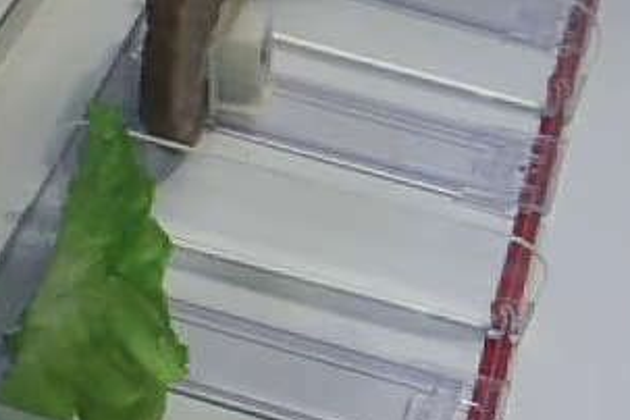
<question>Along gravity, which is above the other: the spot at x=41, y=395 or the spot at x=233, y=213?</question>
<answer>the spot at x=41, y=395</answer>
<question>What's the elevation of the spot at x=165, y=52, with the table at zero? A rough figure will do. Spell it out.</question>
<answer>seven centimetres</answer>
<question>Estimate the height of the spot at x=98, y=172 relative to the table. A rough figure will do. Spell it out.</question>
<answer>nine centimetres</answer>
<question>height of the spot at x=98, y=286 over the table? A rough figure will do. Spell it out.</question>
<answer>seven centimetres</answer>
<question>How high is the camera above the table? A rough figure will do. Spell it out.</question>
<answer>thirty-two centimetres</answer>
